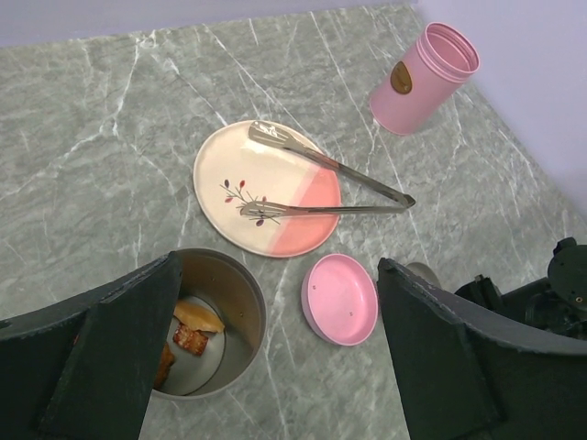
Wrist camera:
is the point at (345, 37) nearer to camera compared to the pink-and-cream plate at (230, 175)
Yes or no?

no

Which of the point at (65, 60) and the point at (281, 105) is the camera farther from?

the point at (281, 105)

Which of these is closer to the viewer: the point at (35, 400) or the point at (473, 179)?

the point at (35, 400)

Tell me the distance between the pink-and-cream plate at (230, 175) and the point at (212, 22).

approx. 30.1 cm

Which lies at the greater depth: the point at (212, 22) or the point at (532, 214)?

the point at (532, 214)

